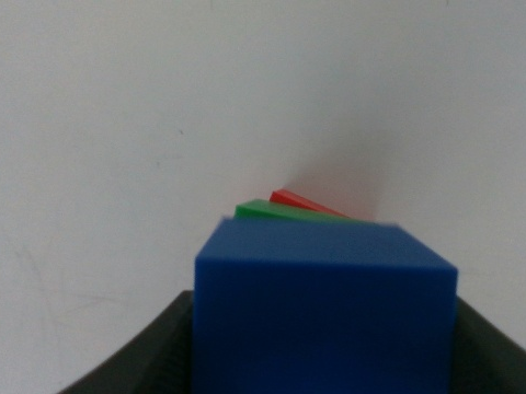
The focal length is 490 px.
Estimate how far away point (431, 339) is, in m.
0.10
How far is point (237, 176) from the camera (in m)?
0.25
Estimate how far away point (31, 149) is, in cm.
24.8
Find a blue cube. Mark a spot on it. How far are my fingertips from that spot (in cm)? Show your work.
Where the fingertips would meet: at (313, 327), depth ≈ 11.9 cm
Blue cube: at (326, 296), depth ≈ 10.0 cm
Forward = object depth - fingertip depth = 10.0 - 11.9 = -1.9 cm
Right of the fingertips ≈ 0.1 cm
Down from the fingertips ≈ -1.1 cm
Total distance = sqrt(forward^2 + right^2 + down^2) = sqrt((-1.9)^2 + 0.1^2 + (-1.1)^2) = 2.2 cm
